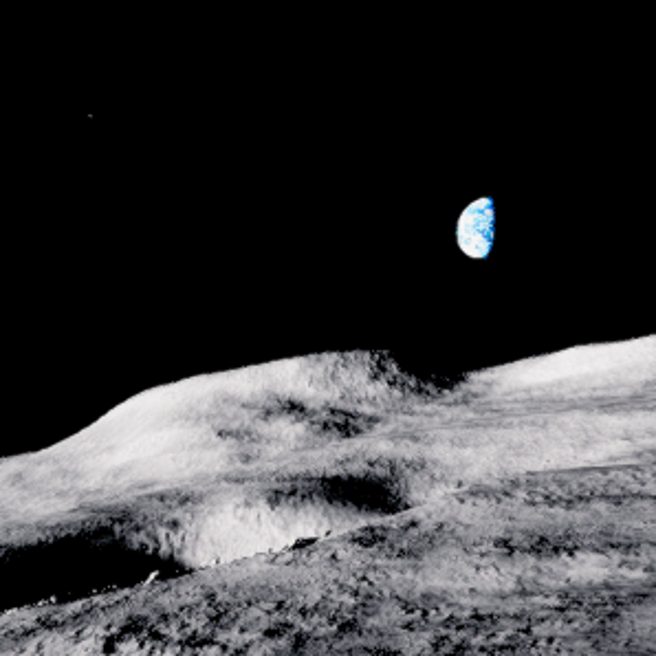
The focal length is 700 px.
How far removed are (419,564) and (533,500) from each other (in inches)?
809

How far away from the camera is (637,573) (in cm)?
2893

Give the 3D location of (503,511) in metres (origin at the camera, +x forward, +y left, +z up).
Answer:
(55.86, -14.67, -15.72)

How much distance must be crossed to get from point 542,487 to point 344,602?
118 ft

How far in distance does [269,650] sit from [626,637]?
15507mm

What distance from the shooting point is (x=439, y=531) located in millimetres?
52339

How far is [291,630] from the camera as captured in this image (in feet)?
101

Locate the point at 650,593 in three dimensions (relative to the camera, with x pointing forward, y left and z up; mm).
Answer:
(22979, -11364, -9494)

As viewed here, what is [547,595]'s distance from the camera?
2781cm

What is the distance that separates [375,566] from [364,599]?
10.2 metres

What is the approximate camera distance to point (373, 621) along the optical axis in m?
29.1

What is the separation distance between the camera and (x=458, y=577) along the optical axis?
35.4 m

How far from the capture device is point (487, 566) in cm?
3676

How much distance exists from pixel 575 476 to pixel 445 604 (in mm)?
42912

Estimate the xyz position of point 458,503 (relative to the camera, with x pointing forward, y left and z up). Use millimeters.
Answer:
(64335, -12644, -17163)

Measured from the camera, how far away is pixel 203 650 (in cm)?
3003

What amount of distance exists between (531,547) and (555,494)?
2097 cm

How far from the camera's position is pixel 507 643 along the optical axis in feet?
61.8
